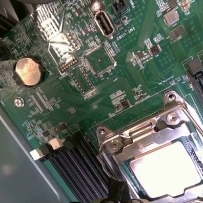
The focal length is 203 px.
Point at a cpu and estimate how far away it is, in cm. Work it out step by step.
Position in the image: (166, 169)
Opposite edges: (142, 186), (190, 157)
Size in the image = √((190 − 142)² + (186 − 157)²) = 56 px
Actual size ≈ 4.3 cm
Distance = focal length × actual size / size in the image = 203 × 4.3 / 56 = 15.6 cm
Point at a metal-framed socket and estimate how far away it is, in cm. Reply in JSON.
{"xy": [172, 120], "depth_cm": 13.7}
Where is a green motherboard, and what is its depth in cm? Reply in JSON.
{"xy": [108, 77], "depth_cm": 14.1}
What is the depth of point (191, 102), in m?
0.136
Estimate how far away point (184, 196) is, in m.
0.157
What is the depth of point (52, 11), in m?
0.132
